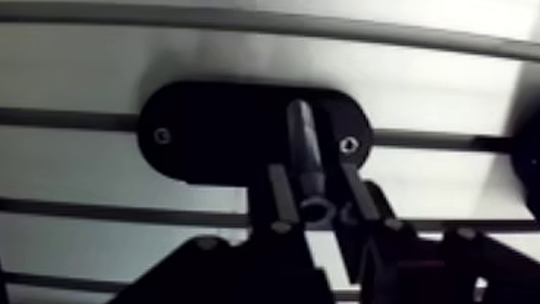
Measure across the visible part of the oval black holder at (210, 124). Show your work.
Real size: about 10.3 cm
Edges: (138, 130), (371, 140)
Size in the image = sqrt((371 - 138)^2 + (140 - 130)^2) = 233 px
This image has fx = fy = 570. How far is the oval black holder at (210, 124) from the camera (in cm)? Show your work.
Depth = focal length * real size / size in the image = 570 * 10.3 / 233 = 25.2 cm
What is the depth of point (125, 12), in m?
0.235
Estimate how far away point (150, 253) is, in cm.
28.6
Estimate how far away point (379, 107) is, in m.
0.249
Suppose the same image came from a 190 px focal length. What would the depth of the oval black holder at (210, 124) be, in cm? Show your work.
Depth = focal length * real size / size in the image = 190 * 10.3 / 233 = 8.4 cm
